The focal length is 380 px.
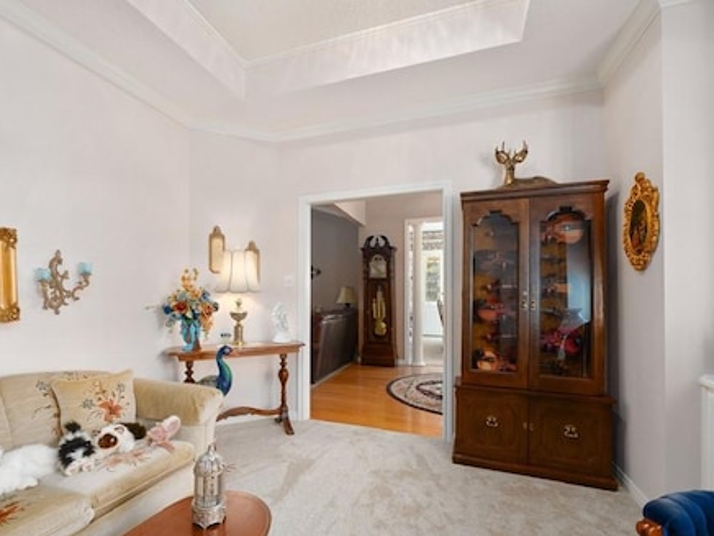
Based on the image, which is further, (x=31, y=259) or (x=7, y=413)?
(x=31, y=259)

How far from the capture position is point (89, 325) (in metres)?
2.41

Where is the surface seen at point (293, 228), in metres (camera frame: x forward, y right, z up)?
(3.81, -0.67, 0.38)

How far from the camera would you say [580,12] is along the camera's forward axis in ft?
7.93

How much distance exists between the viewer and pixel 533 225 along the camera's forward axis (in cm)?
282

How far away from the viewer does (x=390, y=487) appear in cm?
238

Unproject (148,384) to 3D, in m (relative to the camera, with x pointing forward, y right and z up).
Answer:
(2.27, -1.38, -0.76)

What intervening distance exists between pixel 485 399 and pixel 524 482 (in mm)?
565

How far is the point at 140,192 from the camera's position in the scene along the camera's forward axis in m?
2.91

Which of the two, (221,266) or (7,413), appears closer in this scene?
(7,413)

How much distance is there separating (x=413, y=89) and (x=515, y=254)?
1.51 metres

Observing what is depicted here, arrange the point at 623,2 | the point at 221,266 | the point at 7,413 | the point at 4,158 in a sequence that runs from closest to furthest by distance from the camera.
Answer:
the point at 7,413
the point at 4,158
the point at 623,2
the point at 221,266

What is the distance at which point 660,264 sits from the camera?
221 centimetres

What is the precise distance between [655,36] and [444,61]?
1129 millimetres

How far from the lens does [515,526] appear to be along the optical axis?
2.02 m

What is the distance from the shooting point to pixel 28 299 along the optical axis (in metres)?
2.04

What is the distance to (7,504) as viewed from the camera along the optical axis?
1282 millimetres

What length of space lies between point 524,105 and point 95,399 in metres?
3.67

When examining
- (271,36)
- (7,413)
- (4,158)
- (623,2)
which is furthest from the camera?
(271,36)

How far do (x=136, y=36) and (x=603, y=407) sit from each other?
3.81 metres

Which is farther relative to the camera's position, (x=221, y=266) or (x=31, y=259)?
(x=221, y=266)

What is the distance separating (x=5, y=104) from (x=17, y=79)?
7.1 inches

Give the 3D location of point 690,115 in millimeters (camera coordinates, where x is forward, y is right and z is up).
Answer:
(2191, 1686, 765)
